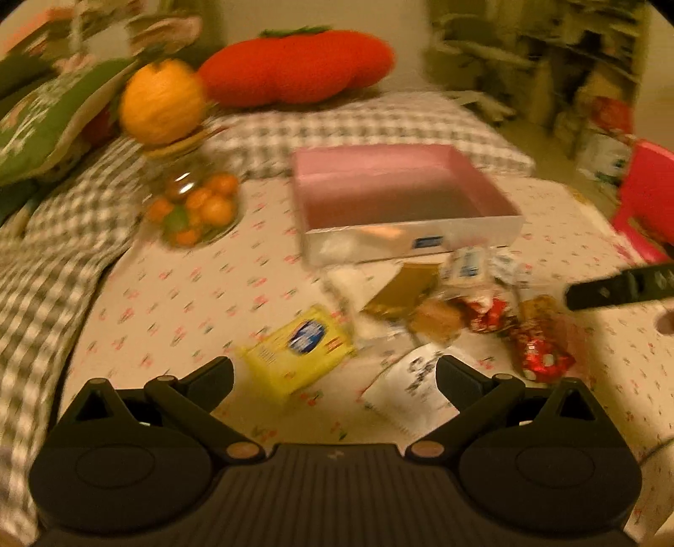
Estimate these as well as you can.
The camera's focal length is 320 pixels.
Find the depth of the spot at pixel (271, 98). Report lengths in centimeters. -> About 41.7 centimeters
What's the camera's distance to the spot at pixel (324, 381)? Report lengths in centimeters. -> About 24.2 centimeters
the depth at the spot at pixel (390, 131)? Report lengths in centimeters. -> About 44.0 centimeters
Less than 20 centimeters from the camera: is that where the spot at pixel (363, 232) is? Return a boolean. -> False
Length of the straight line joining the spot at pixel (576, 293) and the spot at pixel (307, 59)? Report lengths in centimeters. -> About 44.8 centimeters
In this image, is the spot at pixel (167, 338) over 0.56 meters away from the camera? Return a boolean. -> False
